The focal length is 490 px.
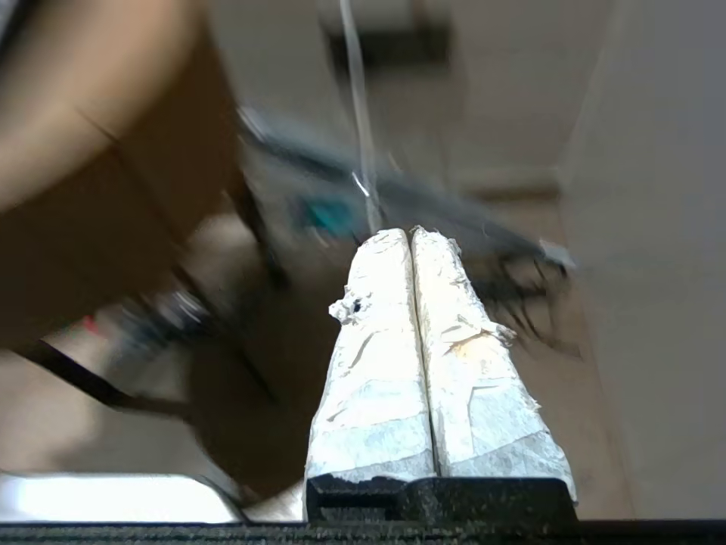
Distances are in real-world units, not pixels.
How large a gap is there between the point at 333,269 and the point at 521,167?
39.1cm

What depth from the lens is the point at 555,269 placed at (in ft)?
2.82

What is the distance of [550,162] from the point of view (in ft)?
2.86

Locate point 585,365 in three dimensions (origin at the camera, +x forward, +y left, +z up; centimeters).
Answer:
(77.3, -35.5, -14.9)

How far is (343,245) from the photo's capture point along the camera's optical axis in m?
0.94

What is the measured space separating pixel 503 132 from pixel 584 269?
0.27 meters

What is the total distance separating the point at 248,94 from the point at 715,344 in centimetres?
69.1

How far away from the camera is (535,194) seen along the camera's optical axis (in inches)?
36.88

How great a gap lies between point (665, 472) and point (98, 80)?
26.78 inches

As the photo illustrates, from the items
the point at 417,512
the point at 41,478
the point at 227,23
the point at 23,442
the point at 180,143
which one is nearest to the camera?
the point at 417,512

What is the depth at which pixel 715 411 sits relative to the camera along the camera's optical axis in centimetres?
45.4

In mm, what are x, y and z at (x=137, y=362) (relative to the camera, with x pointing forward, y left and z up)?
(858, 398, -158)

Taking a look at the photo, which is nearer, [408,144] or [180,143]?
[180,143]

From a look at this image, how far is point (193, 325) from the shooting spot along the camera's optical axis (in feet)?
2.84

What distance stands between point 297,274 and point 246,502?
392mm

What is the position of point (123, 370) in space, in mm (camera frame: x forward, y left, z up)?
(851, 419, -171)

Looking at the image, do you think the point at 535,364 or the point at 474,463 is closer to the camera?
the point at 474,463

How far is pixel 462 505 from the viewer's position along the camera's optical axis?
0.203 feet

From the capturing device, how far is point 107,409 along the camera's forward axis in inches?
32.39

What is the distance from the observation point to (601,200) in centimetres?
72.1

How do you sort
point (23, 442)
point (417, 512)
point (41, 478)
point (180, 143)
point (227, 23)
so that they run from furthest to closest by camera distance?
1. point (23, 442)
2. point (227, 23)
3. point (41, 478)
4. point (180, 143)
5. point (417, 512)

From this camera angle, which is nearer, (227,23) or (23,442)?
(227,23)

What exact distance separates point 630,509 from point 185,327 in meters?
0.75
